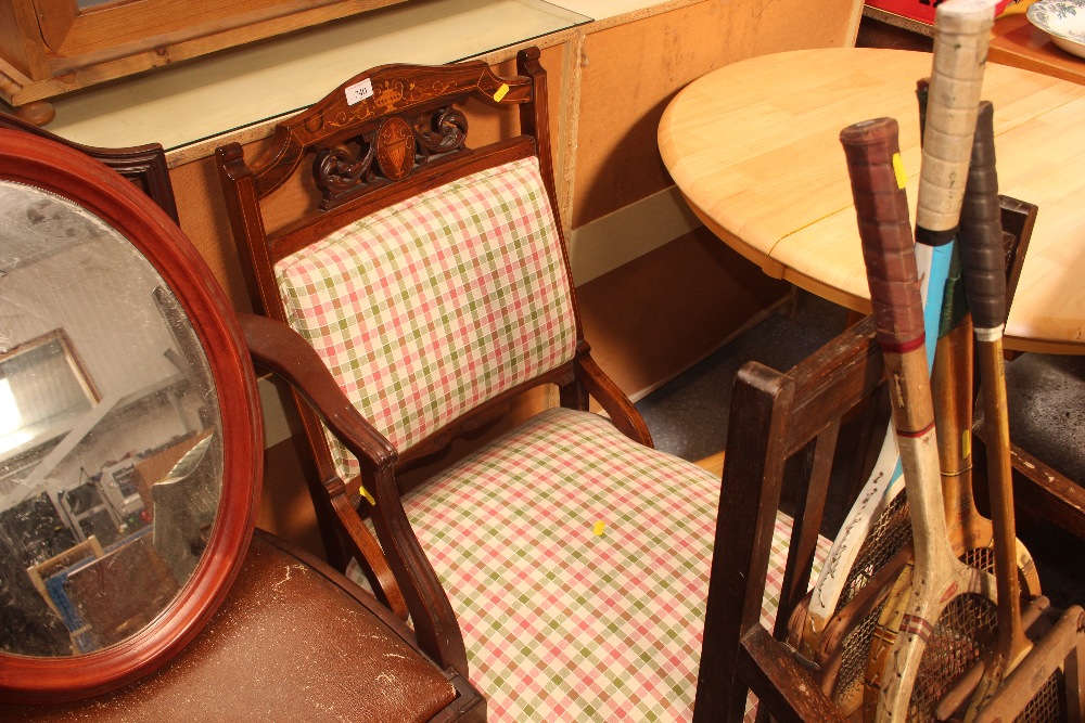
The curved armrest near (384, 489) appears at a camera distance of 1.458m.
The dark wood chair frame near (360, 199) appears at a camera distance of 1.620m.
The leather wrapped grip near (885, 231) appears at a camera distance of 1.138m.
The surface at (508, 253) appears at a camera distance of 1.720m.
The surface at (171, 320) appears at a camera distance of 1.440m.
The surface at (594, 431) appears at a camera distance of 1.822m.
